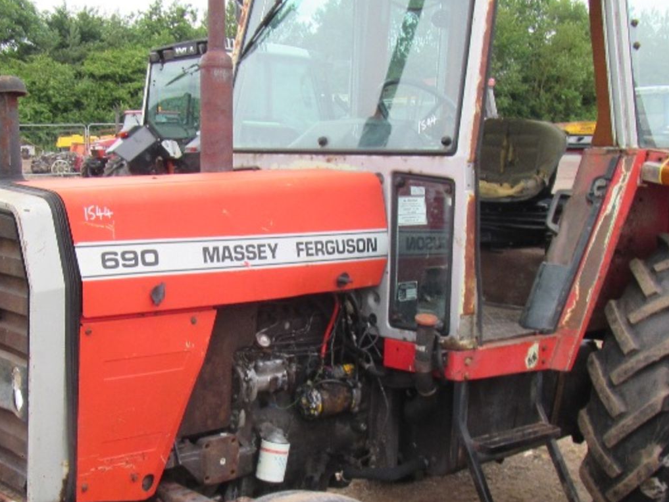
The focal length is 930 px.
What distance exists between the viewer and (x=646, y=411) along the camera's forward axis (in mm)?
3316

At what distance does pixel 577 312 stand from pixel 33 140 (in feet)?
83.8

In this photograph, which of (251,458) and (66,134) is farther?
(66,134)

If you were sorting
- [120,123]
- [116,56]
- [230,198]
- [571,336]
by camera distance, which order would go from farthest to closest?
[116,56] → [120,123] → [571,336] → [230,198]

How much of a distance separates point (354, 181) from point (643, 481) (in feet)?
4.85

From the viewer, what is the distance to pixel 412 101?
3.25 meters

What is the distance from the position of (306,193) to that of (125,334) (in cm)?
79

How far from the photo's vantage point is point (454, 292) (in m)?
3.17

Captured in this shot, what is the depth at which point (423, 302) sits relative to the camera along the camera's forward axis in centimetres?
321

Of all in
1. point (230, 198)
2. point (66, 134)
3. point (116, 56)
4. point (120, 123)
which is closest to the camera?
point (230, 198)

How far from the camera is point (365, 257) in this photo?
10.4ft

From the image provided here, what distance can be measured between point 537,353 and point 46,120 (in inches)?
1189

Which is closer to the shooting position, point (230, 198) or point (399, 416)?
point (230, 198)

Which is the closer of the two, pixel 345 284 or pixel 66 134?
pixel 345 284

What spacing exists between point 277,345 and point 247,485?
1.57ft

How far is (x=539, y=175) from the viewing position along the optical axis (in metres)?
4.38

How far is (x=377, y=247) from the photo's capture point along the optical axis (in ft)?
10.5

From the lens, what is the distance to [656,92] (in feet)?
12.7

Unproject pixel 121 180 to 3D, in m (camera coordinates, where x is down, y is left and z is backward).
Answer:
(-0.21, 0.65, -2.80)

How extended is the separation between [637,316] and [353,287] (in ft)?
3.67

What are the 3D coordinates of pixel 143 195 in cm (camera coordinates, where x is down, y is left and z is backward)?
(-16, 54, -261)

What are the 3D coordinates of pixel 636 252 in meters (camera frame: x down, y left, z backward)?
(0.01, -1.22, -3.86)

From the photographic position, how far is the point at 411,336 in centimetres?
319
